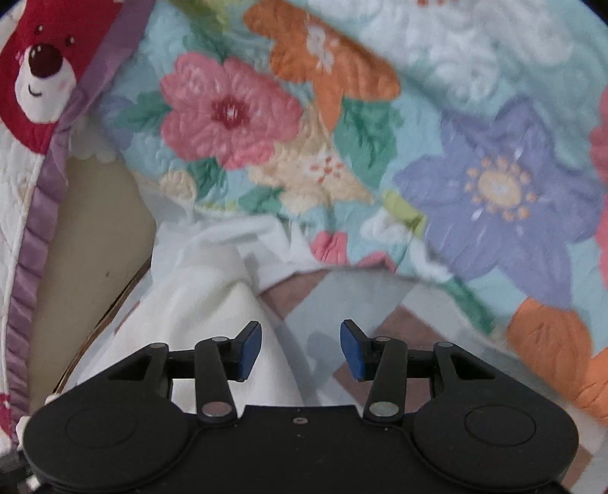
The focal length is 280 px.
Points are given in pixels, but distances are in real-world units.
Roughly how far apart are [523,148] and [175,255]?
0.359 meters

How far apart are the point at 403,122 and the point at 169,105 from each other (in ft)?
0.764

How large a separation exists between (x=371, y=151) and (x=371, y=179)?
23mm

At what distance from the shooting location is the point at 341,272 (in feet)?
0.717

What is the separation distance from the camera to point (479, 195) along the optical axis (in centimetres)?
14.7

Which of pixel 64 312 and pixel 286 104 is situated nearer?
pixel 286 104

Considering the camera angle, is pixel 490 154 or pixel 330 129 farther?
pixel 330 129

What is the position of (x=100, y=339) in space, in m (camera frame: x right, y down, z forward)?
(-0.315, 0.127, 0.353)

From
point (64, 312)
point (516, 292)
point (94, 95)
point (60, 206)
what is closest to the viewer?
point (516, 292)

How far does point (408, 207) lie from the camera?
0.181 metres

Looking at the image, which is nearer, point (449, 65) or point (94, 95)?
point (449, 65)

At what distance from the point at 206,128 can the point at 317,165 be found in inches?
5.04

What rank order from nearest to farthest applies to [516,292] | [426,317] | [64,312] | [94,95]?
[516,292]
[426,317]
[94,95]
[64,312]

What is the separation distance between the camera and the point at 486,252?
14.0cm

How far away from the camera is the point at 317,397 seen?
173 millimetres

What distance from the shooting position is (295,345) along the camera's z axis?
0.663ft

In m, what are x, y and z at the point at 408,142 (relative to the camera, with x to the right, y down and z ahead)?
(0.078, -0.085, 0.184)

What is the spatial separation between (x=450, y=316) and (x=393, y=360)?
10.9 centimetres

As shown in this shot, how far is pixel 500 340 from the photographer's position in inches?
5.24

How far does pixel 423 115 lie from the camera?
0.171m

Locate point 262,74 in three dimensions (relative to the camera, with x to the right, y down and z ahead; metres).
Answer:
(-0.040, -0.192, 0.249)

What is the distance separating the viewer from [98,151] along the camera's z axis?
0.878 feet

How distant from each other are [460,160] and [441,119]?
3.3 cm
